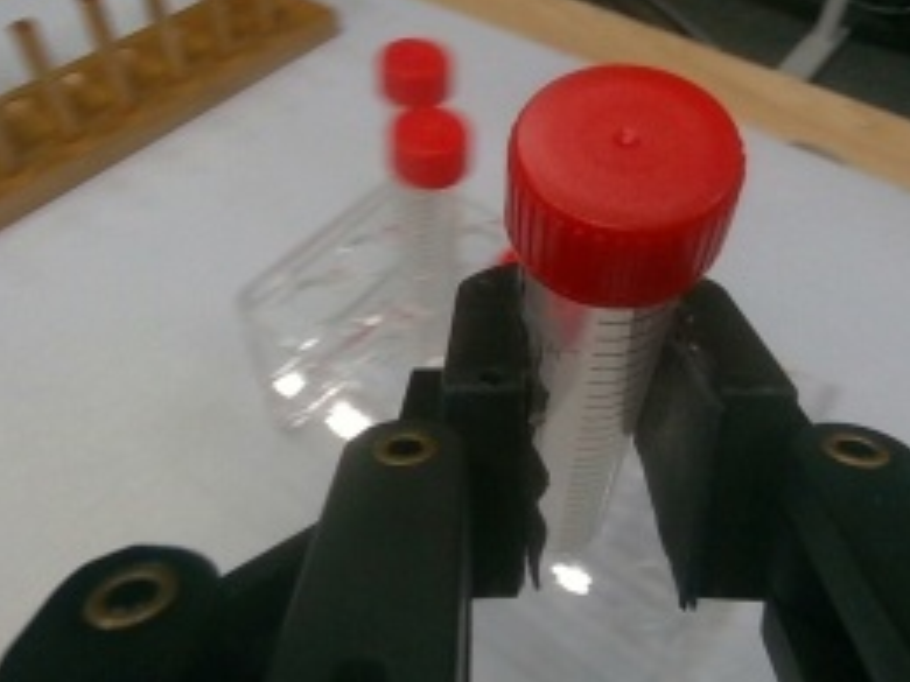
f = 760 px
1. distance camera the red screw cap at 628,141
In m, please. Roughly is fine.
0.07
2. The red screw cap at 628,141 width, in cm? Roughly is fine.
2
